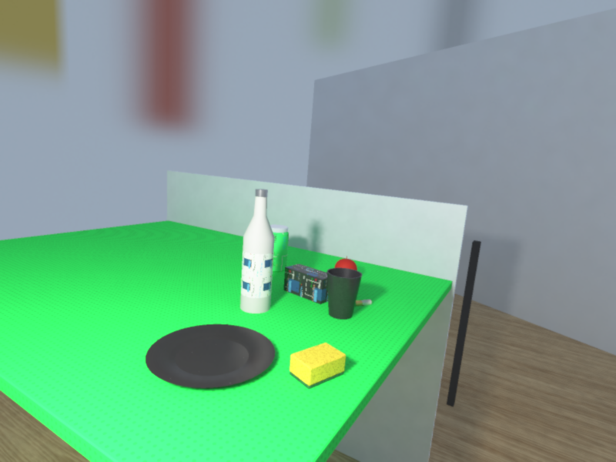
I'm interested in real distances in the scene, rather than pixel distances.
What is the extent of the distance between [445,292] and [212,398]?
872mm

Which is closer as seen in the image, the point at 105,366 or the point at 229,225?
the point at 105,366

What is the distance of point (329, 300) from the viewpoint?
3.067 feet

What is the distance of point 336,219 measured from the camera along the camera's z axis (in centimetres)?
153.3

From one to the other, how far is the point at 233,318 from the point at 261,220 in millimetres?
240

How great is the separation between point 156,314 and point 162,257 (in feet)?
1.652

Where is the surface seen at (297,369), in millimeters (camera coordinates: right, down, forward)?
(-18, 240, 654)

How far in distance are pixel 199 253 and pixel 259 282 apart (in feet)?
1.961

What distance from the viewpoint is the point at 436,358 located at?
139.5 centimetres

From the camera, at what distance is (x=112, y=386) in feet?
1.974

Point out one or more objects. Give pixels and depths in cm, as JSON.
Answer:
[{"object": "sponge", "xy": [317, 365], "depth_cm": 63.8}, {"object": "box", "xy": [306, 282], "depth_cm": 104.1}, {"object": "plate", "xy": [209, 356], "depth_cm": 70.8}, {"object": "bottle", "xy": [257, 259], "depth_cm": 90.0}]

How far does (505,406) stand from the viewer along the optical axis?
2.084 meters

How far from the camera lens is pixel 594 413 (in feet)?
6.814

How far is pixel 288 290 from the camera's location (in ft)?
3.577

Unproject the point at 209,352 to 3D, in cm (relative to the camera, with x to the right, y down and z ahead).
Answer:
(-18.8, 23.2, 72.1)

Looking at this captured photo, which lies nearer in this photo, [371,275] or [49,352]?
[49,352]

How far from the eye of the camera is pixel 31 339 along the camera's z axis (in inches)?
28.61

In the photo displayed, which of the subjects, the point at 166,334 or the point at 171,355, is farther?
the point at 166,334
